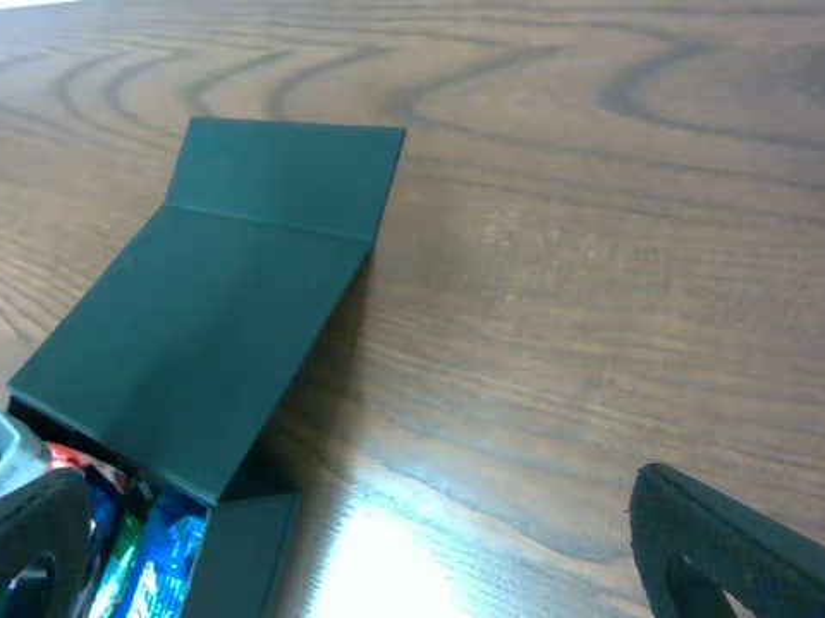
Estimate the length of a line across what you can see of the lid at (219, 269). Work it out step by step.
True size ≈ 25.4 cm
Opposite edges: (110, 447), (308, 125)
Size in pixels = √((308 - 110)² + (447 - 125)²) = 378 px
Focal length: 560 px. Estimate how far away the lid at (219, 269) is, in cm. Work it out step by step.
Depth = focal length · true size / size in pixels = 560 · 25.4 / 378 = 37.6 cm
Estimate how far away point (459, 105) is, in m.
0.352
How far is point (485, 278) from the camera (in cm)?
32.2
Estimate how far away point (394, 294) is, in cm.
34.7
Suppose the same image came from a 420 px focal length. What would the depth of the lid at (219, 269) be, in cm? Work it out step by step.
Depth = focal length · true size / size in pixels = 420 · 25.4 / 378 = 28.2 cm
